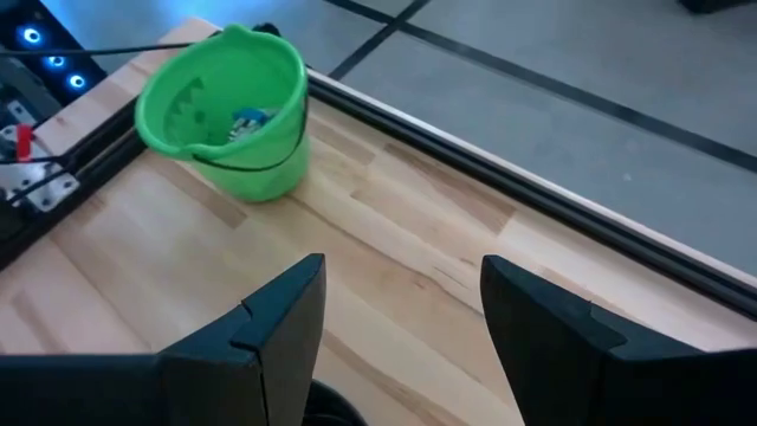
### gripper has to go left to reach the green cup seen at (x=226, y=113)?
yes

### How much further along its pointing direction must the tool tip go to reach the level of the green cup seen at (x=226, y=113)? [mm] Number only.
374

